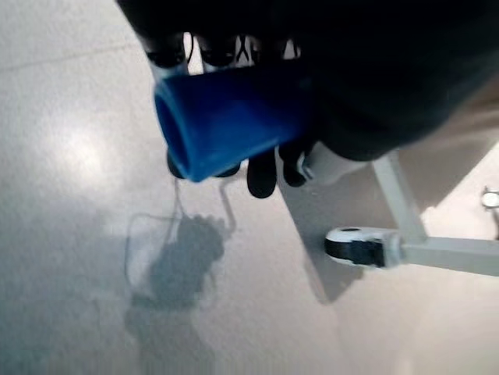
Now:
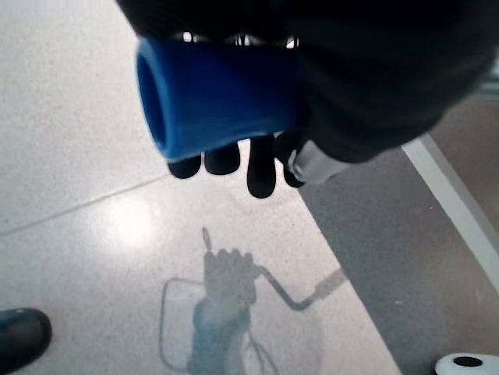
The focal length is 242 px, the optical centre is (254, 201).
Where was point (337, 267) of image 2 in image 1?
hidden
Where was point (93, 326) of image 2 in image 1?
[26, 177]
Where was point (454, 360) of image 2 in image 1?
[342, 230]
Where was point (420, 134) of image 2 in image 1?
on the gripper
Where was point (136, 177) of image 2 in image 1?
[60, 47]
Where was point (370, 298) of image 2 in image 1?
[285, 183]
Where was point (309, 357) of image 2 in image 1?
[227, 220]
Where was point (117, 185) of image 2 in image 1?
[40, 52]
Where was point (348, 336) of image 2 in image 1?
[262, 209]
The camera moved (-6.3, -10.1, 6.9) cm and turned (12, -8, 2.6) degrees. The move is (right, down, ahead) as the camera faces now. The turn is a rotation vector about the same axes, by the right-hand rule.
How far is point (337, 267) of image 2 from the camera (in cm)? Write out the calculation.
Same point in image 1: hidden, so can't triangulate
Depth by eye ≈ 42.0 cm
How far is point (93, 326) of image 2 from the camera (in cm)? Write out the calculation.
Same point in image 1: (26, 177)
Lens distortion: small
Without the rotation = (26, 177) rotated by (-12, 8, -2.6) degrees = (82, 236)
Shift in y = 236 - 326 = -90 px
Pixels from centre = 236 - 201 = 35 px
Depth = (focal length · move down - pixels from centre · move ahead) / shift = (242 · (-10.1) - 35 · 6.9) / (-90) = (-2444.2 - 241.5) / (-90) = -2685.7 / (-90) = 29.8 cm
